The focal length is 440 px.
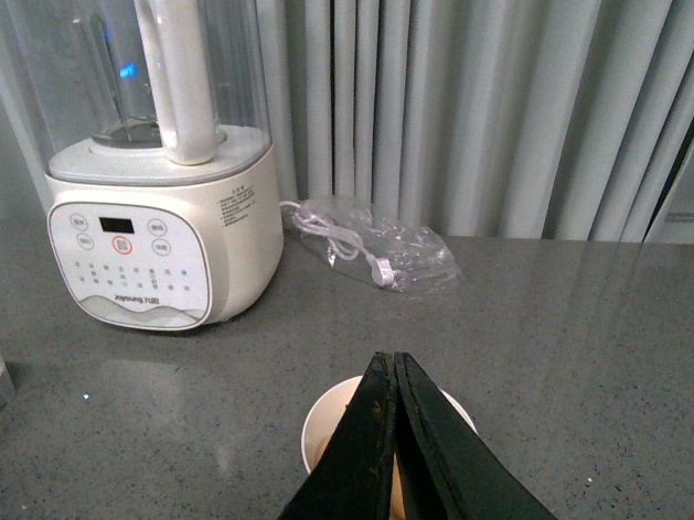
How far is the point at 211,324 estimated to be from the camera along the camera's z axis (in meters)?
0.47

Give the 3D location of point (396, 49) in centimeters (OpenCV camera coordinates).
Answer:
(6.0, -25.5, 53.1)

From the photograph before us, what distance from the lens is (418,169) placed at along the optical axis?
0.62m

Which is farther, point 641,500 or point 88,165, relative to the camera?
point 88,165

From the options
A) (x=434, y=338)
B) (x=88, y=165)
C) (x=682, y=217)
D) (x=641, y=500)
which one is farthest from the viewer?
(x=682, y=217)

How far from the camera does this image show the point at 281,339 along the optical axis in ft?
1.47

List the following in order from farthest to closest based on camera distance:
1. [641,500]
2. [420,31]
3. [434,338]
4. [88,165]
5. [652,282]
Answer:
[652,282]
[420,31]
[434,338]
[88,165]
[641,500]

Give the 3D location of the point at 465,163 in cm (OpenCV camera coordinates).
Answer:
(16.7, -13.7, 62.4)

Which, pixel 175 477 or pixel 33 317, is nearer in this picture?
pixel 175 477

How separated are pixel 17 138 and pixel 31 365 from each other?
15.74 inches

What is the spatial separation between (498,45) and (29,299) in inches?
25.03

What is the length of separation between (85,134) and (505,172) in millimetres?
538

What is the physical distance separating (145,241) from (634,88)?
0.59 m

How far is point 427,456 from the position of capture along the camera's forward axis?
0.07 metres

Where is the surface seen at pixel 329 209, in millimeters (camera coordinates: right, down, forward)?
(-25, -71, 626)

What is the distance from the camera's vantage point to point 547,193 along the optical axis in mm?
641

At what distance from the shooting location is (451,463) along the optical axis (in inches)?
2.54

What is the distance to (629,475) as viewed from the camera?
32.1cm

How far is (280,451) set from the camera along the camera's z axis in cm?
33.5

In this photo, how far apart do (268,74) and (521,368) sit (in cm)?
45.2

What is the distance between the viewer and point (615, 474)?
12.66 inches

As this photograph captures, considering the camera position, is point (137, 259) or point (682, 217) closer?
point (137, 259)
